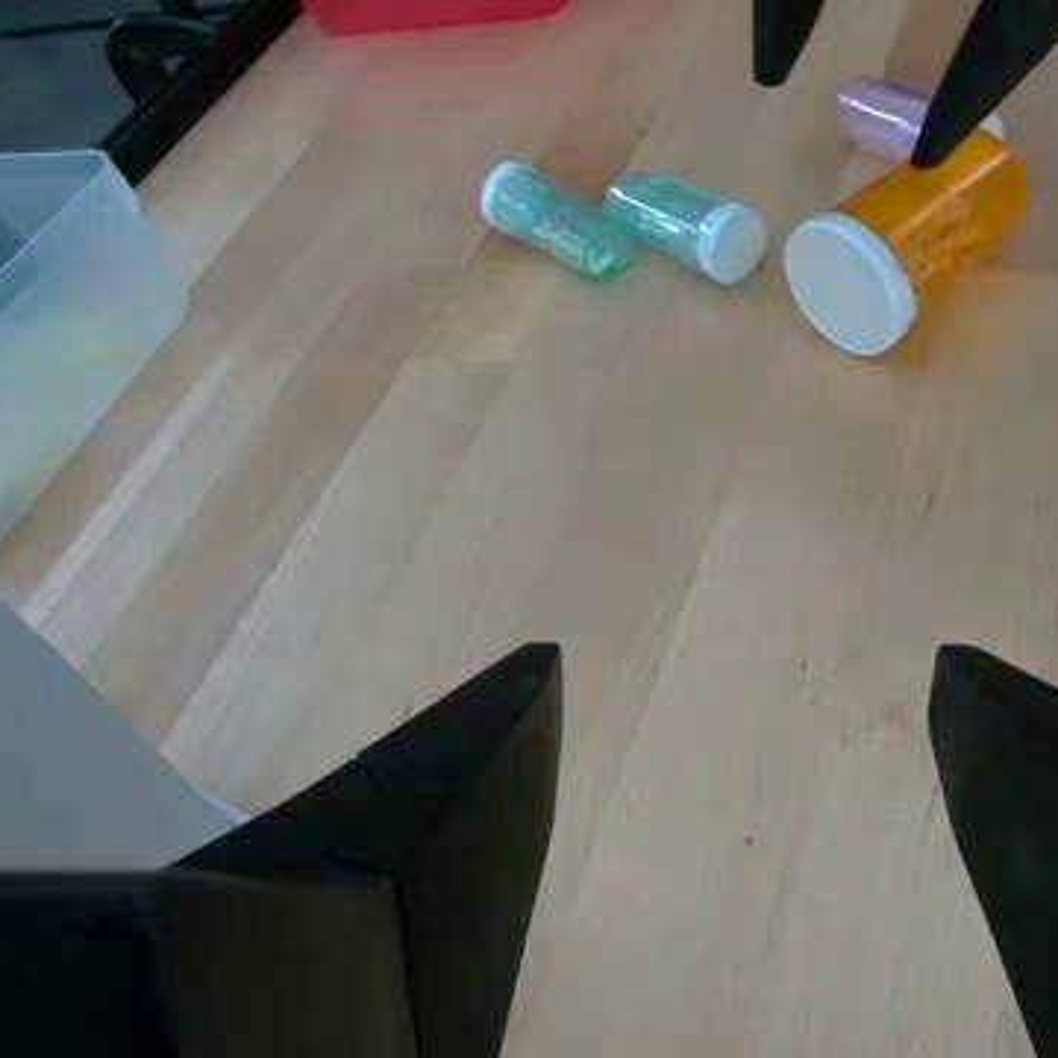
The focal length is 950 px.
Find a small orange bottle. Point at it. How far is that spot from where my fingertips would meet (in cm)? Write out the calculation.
Where the fingertips would meet: pixel (745, 706), depth ≈ 11.0 cm
Small orange bottle: pixel (880, 251), depth ≈ 27.2 cm
Forward = object depth − fingertip depth = 27.2 − 11.0 = 16.2 cm
Right of the fingertips ≈ 5.4 cm
Down from the fingertips ≈ -10.2 cm
Total distance = √(forward² + right² + down²) = √(16.2² + 5.4² + (-10.2)²) = 19.9 cm
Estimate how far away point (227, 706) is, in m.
0.284
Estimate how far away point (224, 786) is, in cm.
26.8
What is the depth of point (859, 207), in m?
0.281
